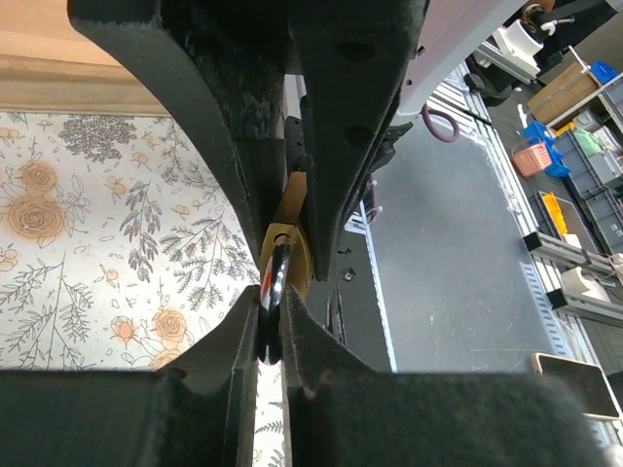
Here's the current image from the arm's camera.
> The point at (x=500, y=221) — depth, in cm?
77.7 centimeters.
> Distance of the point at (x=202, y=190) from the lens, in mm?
437 millimeters.
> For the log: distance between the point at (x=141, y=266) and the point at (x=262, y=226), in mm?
252 millimeters.
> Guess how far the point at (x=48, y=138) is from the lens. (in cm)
36.5 centimeters.
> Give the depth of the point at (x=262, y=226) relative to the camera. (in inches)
5.8 inches.
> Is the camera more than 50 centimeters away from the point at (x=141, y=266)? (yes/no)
No.
